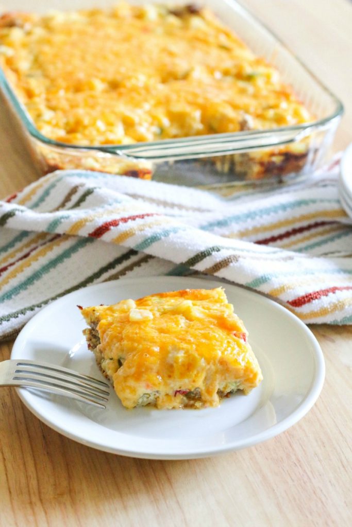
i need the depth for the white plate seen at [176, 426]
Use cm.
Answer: 58.4 cm from the camera.
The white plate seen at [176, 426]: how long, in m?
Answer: Somewhere around 0.173 m.
